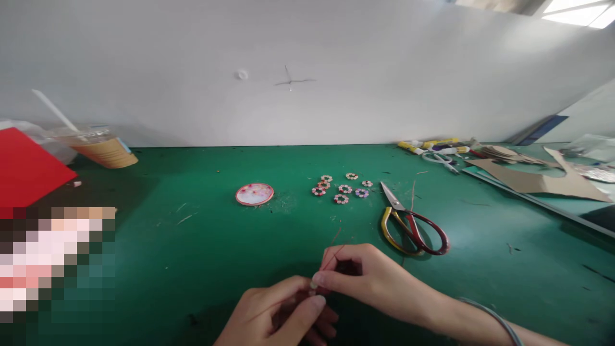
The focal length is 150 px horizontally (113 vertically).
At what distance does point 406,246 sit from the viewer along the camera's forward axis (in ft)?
0.775

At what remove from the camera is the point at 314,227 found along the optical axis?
10.23 inches

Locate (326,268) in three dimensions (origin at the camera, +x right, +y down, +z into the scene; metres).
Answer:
(0.022, 0.135, 0.159)

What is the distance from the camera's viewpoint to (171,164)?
408mm

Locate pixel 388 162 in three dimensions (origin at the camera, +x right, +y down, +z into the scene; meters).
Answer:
(0.264, -0.047, 0.477)

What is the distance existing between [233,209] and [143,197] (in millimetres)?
193

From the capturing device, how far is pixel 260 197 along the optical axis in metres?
0.308

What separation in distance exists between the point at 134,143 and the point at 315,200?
573 millimetres

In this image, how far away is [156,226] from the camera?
0.249 meters

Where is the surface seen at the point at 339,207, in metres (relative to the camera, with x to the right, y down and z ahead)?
(0.067, 0.093, 0.302)

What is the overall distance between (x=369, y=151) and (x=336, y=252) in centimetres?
47.8

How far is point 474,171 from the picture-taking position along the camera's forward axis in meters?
0.447

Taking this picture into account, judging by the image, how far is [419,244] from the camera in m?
0.232

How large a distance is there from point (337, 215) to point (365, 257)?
0.428 ft

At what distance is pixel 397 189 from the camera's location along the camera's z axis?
359 mm

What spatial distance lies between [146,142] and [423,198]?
781 mm

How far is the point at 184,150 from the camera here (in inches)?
18.56

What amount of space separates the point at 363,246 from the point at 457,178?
0.448 metres
